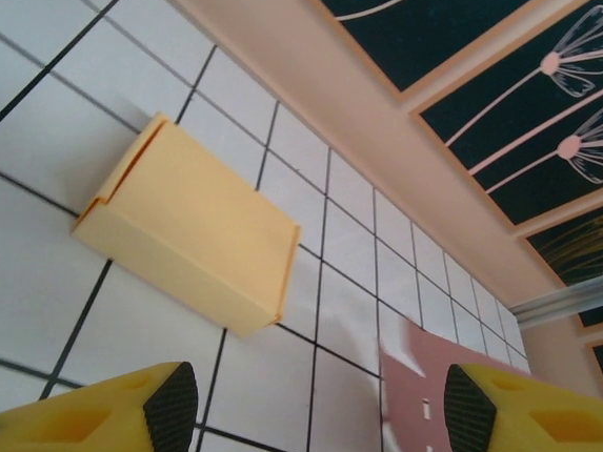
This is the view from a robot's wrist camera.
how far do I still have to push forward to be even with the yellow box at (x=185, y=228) 18.6 centimeters
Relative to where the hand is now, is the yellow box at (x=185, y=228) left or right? Left
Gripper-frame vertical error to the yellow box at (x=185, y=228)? 5.3 centimeters down
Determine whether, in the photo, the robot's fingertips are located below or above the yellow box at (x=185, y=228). Below
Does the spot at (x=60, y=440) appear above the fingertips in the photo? No
